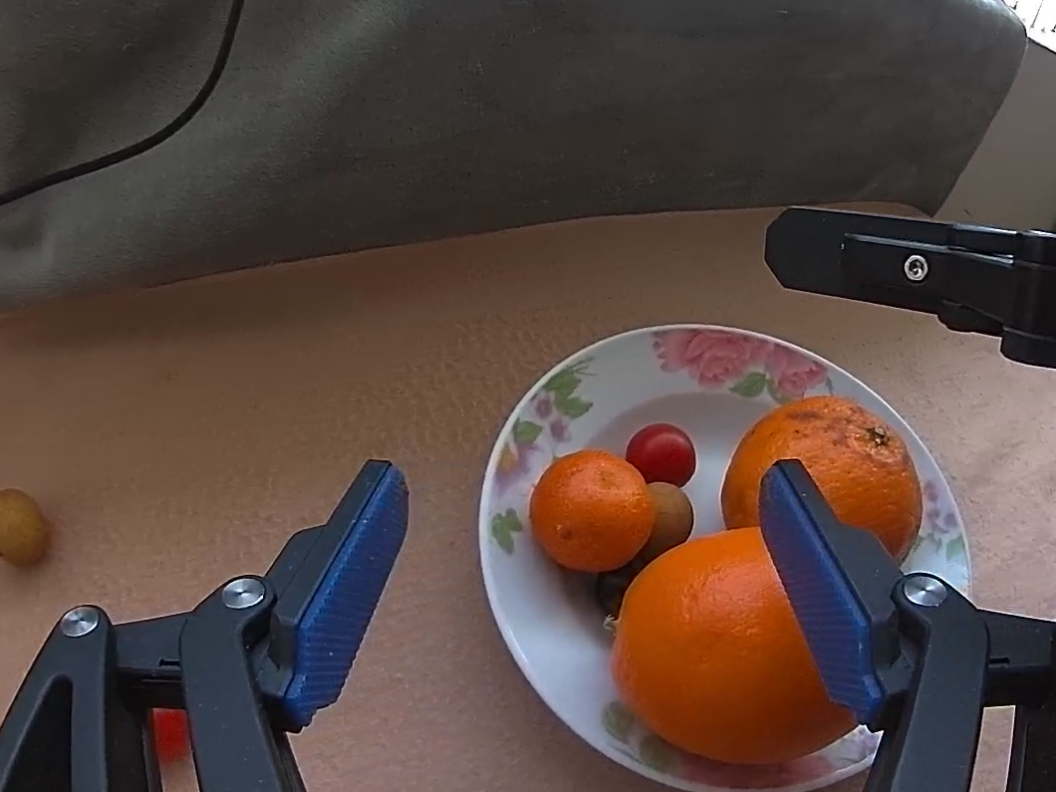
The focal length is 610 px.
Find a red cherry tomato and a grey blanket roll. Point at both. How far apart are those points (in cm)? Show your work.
Red cherry tomato: at (664, 453), depth ≈ 21.0 cm
Grey blanket roll: at (476, 35), depth ≈ 21.1 cm
Gap across the image ≈ 16.8 cm
Depth gap = 21.1 - 21.0 = 0.1 cm
Distance = sqrt(gap across the image^2 + depth gap^2) = sqrt(16.8^2 + 0.1^2) = 16.8 cm
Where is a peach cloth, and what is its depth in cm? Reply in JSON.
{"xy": [177, 426], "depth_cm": 19.7}
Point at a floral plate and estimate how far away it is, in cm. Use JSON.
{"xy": [708, 382], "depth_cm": 24.5}
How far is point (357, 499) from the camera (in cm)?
9.8
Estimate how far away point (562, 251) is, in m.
0.30
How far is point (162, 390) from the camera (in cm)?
20.5
